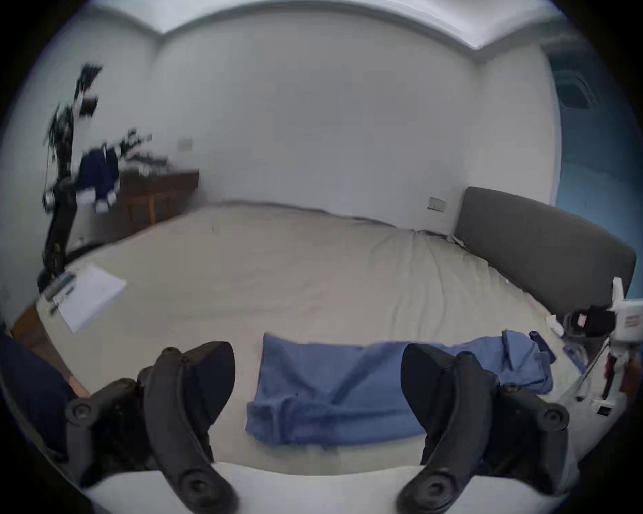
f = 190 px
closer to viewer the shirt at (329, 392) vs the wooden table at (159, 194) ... The shirt
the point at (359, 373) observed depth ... 274 millimeters
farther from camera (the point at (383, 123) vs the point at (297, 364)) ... The point at (383, 123)
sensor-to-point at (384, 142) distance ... 1237 millimeters
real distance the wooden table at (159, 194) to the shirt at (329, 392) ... 1431 millimeters
